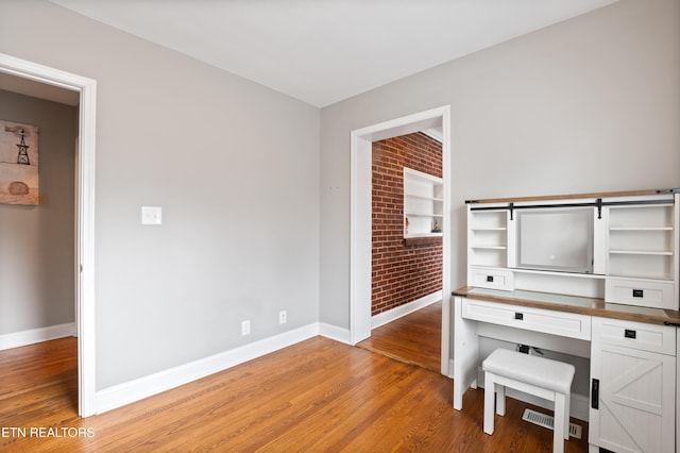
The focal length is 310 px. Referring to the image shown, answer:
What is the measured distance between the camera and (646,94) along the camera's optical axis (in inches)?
72.9

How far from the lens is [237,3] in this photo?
6.43ft

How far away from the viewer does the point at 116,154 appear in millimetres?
2174

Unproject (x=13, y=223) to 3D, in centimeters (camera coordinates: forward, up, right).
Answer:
(321, 3, -337)

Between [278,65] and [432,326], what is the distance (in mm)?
3349

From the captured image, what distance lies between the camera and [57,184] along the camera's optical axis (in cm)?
349

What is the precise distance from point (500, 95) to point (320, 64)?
148cm

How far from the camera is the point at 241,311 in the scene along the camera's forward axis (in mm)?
2895

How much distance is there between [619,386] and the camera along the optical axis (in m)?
1.60

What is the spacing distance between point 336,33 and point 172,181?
1669mm

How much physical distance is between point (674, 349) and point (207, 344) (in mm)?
2984

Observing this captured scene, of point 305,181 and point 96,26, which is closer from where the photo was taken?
point 96,26

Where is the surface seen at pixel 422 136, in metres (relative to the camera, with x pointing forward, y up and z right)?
(4.78, 1.38, 1.26)

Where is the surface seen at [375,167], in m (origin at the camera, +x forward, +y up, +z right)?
(3.80, 0.72, 0.43)

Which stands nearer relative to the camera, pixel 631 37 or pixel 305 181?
pixel 631 37

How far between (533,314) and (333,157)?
246 cm

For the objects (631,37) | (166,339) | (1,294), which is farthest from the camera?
(1,294)

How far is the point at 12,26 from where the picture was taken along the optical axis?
1.79 m

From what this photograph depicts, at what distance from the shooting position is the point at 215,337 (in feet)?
8.86

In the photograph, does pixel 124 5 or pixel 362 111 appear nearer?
pixel 124 5

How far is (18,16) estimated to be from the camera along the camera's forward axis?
1.81m

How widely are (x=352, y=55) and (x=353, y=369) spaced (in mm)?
2668

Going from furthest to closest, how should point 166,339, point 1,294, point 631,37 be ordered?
point 1,294 > point 166,339 > point 631,37
